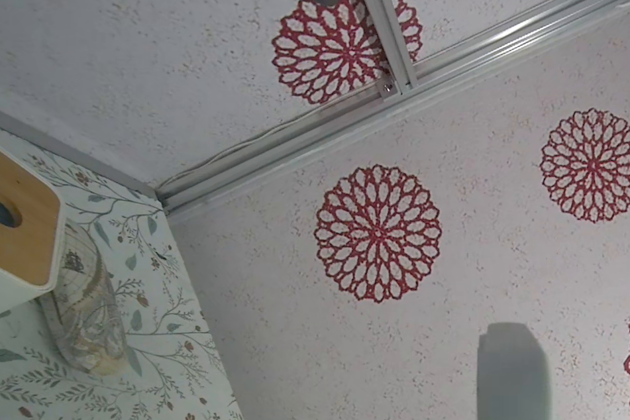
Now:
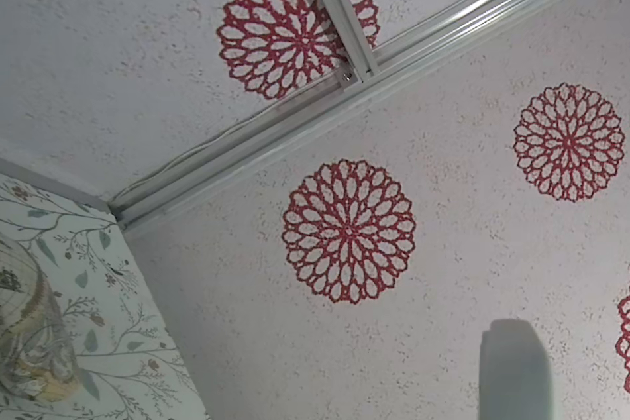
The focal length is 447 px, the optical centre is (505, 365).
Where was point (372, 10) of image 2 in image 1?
[417, 28]
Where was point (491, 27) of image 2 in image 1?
[527, 50]
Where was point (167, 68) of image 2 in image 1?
[223, 71]
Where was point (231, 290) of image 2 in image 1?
[263, 280]
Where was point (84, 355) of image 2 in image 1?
[130, 333]
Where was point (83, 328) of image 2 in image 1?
[130, 308]
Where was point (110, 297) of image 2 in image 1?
[154, 280]
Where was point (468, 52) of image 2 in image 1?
[504, 72]
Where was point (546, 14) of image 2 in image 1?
[580, 41]
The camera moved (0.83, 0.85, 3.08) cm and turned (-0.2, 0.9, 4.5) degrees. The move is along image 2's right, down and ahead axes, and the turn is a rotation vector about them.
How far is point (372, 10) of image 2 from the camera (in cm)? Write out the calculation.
Same point in image 1: (417, 28)
Lens distortion: small, but non-square pixels can throw off triangulation
Estimated depth ≈ 59.2 cm
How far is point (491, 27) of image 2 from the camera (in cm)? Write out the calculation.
Same point in image 1: (527, 50)
Lens distortion: small, but non-square pixels can throw off triangulation
Estimated depth ≈ 67.9 cm
